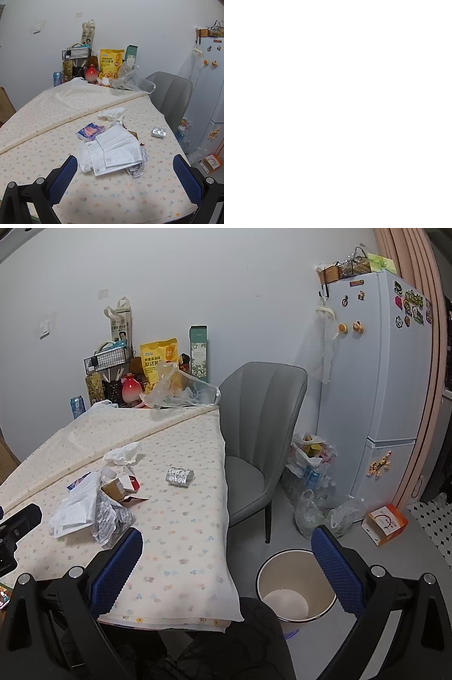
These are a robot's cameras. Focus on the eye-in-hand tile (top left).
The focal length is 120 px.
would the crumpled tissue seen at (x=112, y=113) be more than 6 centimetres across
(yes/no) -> No.
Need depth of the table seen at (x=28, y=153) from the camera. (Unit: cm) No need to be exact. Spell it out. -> Twenty-three centimetres.
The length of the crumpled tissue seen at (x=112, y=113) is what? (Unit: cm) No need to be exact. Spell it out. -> Nine centimetres.
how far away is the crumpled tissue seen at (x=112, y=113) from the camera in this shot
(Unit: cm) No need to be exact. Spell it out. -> Forty centimetres.
